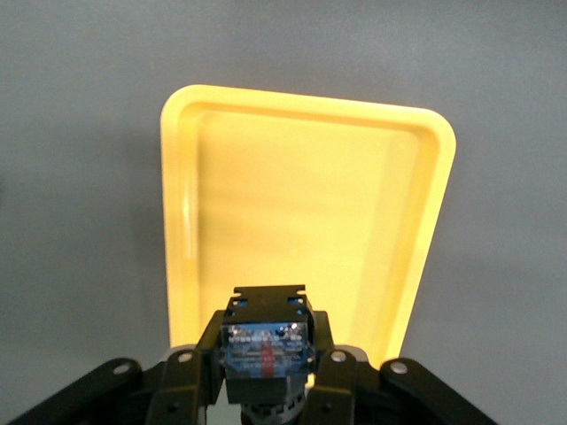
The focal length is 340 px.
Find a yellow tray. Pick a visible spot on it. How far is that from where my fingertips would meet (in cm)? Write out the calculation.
Where the fingertips would meet: at (263, 338), depth ~ 16.4 cm
Yellow tray: at (290, 189), depth ~ 35.2 cm
Forward = object depth - fingertip depth = 35.2 - 16.4 = 18.8 cm
Right of the fingertips ~ 1.5 cm
Down from the fingertips ~ -8.4 cm
Distance = sqrt(forward**2 + right**2 + down**2) = sqrt(18.8**2 + 1.5**2 + (-8.4)**2) = 20.6 cm
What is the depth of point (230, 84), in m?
0.322
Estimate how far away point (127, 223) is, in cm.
38.2
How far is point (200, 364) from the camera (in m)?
0.115
